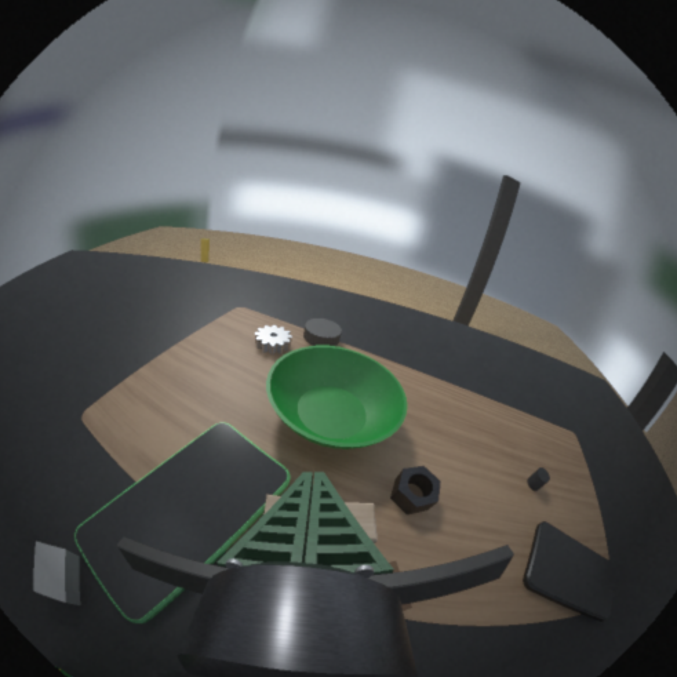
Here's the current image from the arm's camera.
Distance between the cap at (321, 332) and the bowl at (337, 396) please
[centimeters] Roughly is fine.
Approximately 9 cm.
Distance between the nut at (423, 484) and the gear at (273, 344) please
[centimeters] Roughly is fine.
Approximately 20 cm.
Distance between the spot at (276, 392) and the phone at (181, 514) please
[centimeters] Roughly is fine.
Approximately 12 cm.
